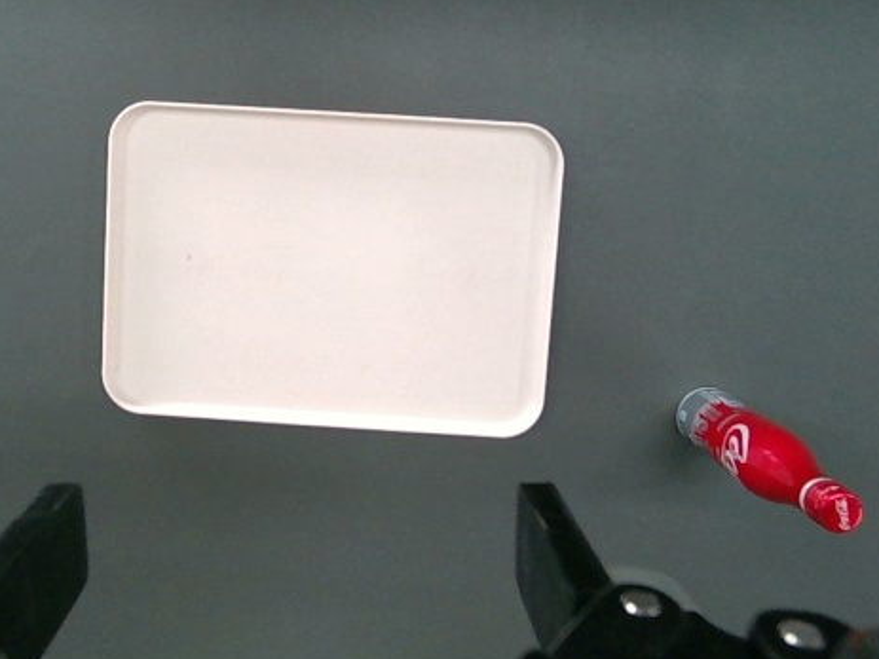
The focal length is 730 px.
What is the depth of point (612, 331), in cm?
62.0
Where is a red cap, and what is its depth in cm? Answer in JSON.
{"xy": [834, 508], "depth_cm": 43.3}
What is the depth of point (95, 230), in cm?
61.8
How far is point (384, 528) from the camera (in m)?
0.64
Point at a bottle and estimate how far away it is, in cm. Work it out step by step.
Location: (758, 451)
Endpoints: (750, 488), (791, 433)
Apparent span = √((791 - 750)² + (488 - 433)²) = 69 px
Real span ≈ 4.8 cm
Depth = focal length · real span / apparent span = 730 · 4.8 / 69 = 50.8 cm
